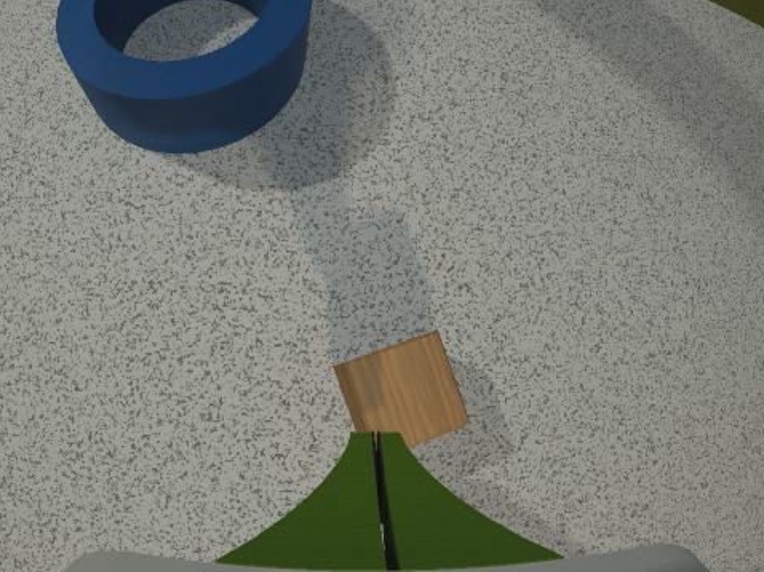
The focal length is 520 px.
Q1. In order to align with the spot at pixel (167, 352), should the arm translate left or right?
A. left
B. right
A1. A. left

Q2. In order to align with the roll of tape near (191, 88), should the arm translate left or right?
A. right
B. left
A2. B. left

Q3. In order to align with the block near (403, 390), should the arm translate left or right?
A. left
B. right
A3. B. right

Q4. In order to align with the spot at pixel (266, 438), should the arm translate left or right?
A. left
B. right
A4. A. left

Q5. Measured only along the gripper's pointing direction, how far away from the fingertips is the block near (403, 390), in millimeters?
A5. 20 millimeters

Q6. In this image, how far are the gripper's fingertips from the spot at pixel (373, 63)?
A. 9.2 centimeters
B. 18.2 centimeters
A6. B. 18.2 centimeters

